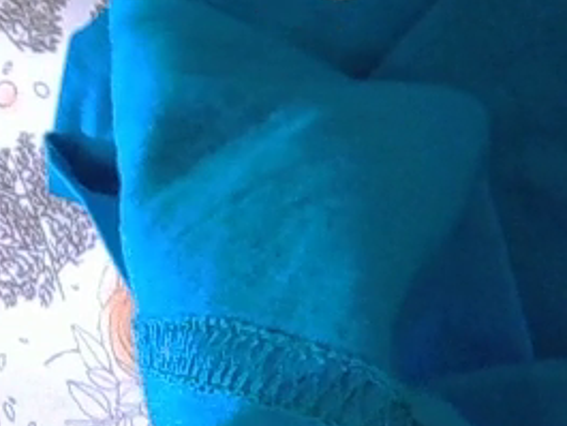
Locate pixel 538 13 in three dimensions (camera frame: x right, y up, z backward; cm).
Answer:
(7.4, 5.8, -23.8)

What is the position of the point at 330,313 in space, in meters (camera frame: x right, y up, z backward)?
(0.005, -0.010, -0.084)

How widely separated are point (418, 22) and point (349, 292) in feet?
0.570

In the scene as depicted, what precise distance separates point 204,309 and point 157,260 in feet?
0.059

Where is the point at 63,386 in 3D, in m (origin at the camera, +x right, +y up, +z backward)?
(-0.068, -0.054, -0.266)

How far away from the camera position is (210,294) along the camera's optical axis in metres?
0.094

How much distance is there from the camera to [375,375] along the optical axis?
0.075 m

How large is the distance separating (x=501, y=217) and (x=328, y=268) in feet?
0.493

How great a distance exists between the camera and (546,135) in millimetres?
233

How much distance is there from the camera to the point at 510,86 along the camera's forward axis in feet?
0.776

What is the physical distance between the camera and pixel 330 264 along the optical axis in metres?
0.092

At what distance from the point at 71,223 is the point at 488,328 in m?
0.138

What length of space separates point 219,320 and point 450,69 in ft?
0.555

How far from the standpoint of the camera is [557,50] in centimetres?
23.5

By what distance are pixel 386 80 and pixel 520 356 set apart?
0.087 meters

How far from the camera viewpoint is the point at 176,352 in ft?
0.294

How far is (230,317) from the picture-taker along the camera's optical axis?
0.088 m

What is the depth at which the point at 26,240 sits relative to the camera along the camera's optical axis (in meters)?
0.279
